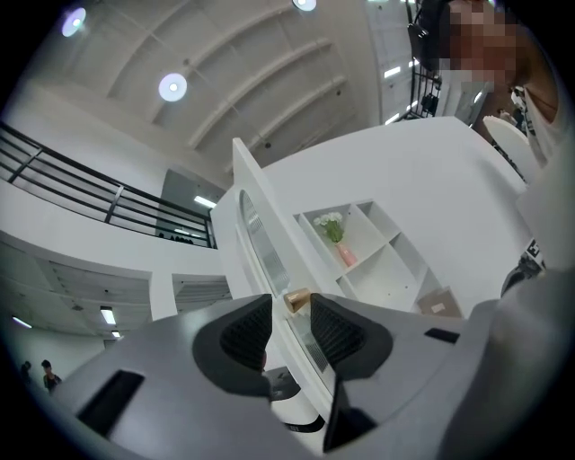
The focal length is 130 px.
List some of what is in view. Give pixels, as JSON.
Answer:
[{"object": "swung-open cabinet door", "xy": [263, 236]}]

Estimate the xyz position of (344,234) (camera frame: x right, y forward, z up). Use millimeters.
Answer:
(377, 893, -49)

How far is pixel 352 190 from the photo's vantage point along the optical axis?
4.036ft

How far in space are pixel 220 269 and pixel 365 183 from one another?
2.120 metres

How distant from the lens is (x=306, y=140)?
4625 mm

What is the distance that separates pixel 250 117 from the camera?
11.481 ft

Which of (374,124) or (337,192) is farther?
(374,124)

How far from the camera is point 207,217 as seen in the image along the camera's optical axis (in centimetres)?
247.5

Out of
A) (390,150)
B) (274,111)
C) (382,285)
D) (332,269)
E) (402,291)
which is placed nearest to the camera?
(332,269)

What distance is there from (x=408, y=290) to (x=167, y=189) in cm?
403.0

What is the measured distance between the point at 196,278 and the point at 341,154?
7.719 ft

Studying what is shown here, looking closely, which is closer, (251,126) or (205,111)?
(205,111)

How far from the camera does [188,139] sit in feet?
10.277

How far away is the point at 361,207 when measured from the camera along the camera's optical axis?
2.929 feet

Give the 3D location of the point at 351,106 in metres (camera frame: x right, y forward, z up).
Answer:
(2.441, 3.997, 4.749)

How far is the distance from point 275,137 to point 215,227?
3.847 m

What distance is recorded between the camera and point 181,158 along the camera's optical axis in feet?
8.614

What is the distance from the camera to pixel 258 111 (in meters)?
3.472
